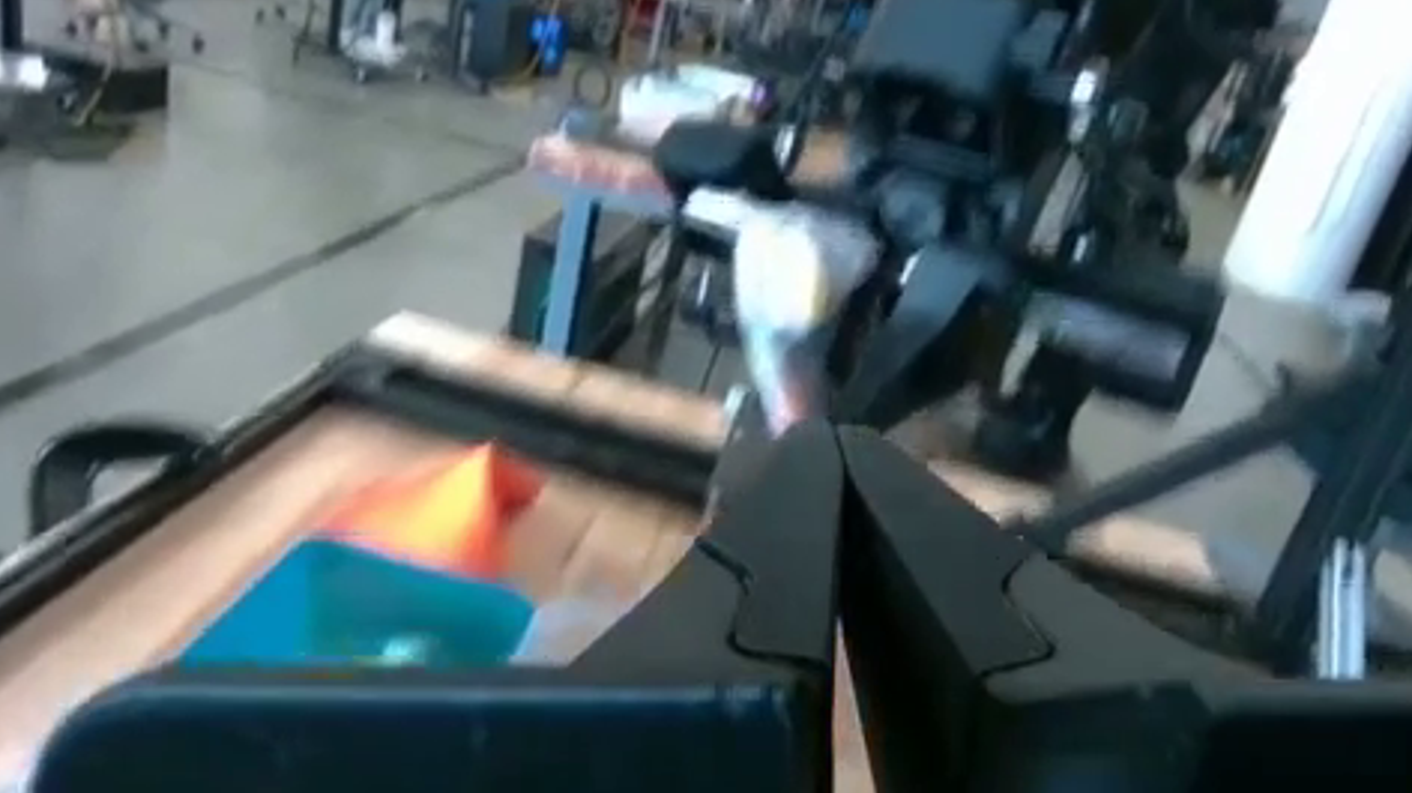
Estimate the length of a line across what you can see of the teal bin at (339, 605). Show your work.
True span ≈ 13.5 cm
Edges: (234, 602), (528, 602)
Span in the image = 528 − 234 = 294 px
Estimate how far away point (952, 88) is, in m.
0.28
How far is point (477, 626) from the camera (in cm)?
49.3
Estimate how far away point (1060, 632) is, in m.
0.06
